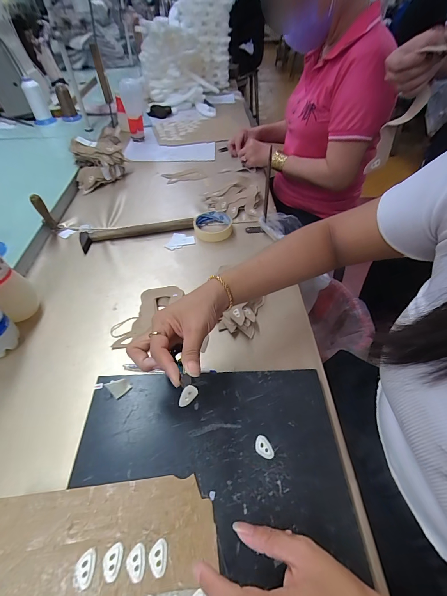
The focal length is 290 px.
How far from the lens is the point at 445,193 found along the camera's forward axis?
0.23 m

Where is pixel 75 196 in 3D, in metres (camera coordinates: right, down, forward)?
(-0.402, -0.275, 0.775)

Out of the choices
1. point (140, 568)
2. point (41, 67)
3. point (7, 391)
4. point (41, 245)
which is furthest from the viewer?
point (41, 67)

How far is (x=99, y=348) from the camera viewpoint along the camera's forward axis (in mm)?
446

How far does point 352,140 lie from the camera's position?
656 millimetres

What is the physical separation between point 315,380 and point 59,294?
18.22 inches

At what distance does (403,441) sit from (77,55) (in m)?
2.11

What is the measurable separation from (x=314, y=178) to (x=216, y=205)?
301 millimetres

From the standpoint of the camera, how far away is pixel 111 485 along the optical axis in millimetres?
303

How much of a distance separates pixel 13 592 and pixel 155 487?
0.13 metres

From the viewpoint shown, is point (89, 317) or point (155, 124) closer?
point (89, 317)

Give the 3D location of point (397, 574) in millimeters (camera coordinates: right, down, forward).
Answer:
(169, 269, 278)

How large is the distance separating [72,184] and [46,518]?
769 mm

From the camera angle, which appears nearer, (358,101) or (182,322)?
(182,322)

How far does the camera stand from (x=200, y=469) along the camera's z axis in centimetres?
31.8

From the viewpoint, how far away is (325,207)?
0.84 meters

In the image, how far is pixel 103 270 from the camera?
56.6cm

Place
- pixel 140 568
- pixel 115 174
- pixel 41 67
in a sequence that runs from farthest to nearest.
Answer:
pixel 41 67 > pixel 115 174 > pixel 140 568

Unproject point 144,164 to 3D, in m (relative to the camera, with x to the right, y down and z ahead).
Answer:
(-0.245, -0.418, 0.889)

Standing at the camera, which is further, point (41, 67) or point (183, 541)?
point (41, 67)

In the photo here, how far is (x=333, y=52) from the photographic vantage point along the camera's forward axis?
64.0cm

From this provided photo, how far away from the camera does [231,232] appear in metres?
0.63

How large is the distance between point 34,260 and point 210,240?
366mm
